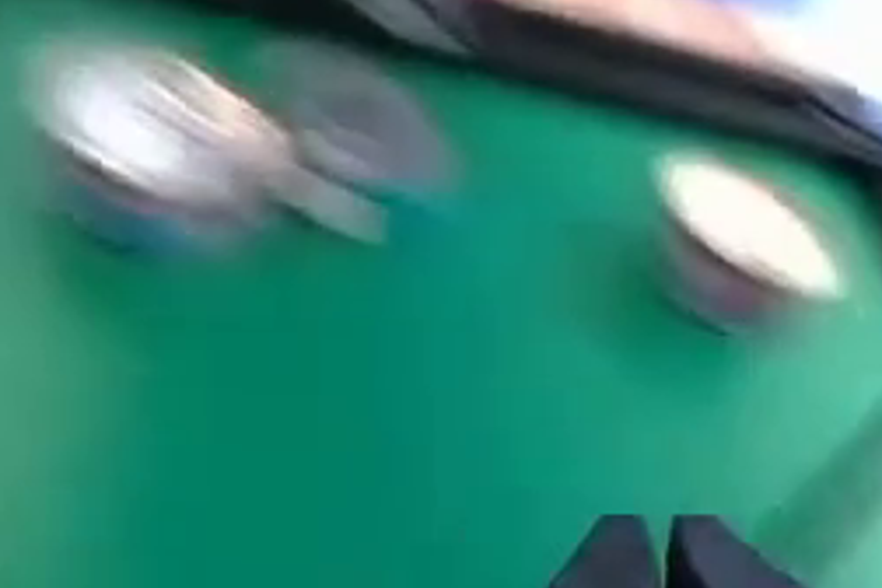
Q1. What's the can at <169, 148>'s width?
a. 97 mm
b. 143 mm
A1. a

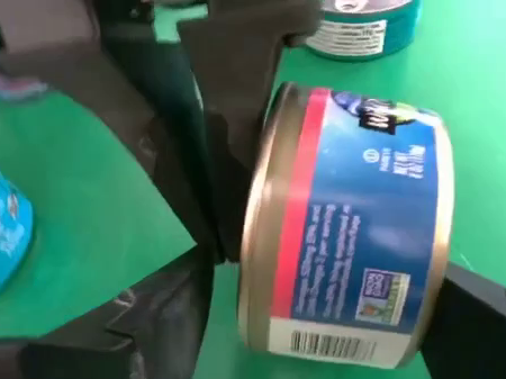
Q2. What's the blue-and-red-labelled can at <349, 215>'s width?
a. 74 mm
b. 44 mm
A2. b

